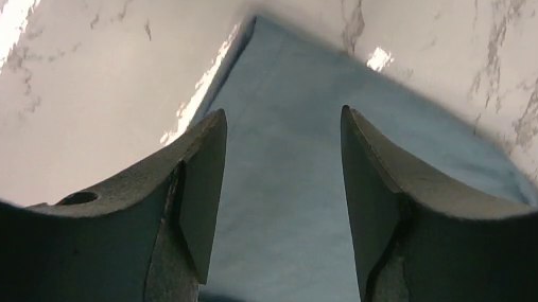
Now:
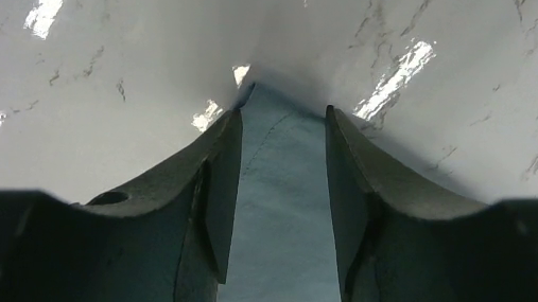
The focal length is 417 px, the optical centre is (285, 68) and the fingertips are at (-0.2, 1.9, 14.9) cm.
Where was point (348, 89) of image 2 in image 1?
[326, 20]
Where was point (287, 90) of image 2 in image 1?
[280, 23]
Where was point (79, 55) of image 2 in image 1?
[114, 0]
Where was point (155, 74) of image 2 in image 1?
[175, 14]
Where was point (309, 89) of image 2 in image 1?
[297, 21]
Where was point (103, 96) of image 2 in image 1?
[133, 36]
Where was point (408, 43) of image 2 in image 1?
out of view
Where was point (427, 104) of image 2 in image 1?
[386, 32]
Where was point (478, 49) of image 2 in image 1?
out of view
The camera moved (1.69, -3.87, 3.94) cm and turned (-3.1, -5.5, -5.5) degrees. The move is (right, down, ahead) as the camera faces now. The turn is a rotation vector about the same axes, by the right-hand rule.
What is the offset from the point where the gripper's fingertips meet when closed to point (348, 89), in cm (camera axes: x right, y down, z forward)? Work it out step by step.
In image 1: (326, 20)
Lens distortion: small
Corrected for the turn = (326, 20) rotated by (3.1, 5.5, 5.5) degrees = (373, 2)
Shift in y = 2 - 89 = -87 px
Pixels from centre = 2 - 68 = -66 px
Depth = (focal length * move down - pixels from centre * move ahead) / shift = (417 * (-3.87) - (-66) * 3.94) / (-87) = (-1613.79 - (-260.04)) / (-87) = -1353.75 / (-87) = 15.6 cm
Right of the camera = (x - centre x) * depth / focal length = (348 - 285) * 15.6 / 417 = 2.4 cm
Down from the camera = (y - centre y) * depth / focal length = (89 - 68) * 15.6 / 417 = 0.8 cm
Offset = (right, down, depth) - fingertips = (2.4, 0.8, 15.6) - (-0.2, 1.9, 14.9) = (2.6, -1.1, 0.7) cm
Between the fingers? maybe
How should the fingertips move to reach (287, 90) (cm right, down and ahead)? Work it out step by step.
In image 1: (280, 23)
Lens distortion: small
Corrected for the turn = (280, 23) rotated by (3.1, 5.5, 5.5) degrees = (326, 1)
Shift in y = 1 - 90 = -89 px
Pixels from centre = 1 - 68 = -67 px
Depth = (focal length * move down - pixels from centre * move ahead) / shift = (417 * (-3.87) - (-67) * 3.94) / (-89) = (-1613.79 - (-263.98)) / (-89) = -1349.81 / (-89) = 15.2 cm
Right of the camera = (x - centre x) * depth / focal length = (287 - 285) * 15.2 / 417 = 0.1 cm
Down from the camera = (y - centre y) * depth / focal length = (90 - 68) * 15.2 / 417 = 0.8 cm
Offset = (right, down, depth) - fingertips = (0.1, 0.8, 15.2) - (-0.2, 1.9, 14.9) = (0.3, -1.1, 0.3) cm
Between the fingers? maybe
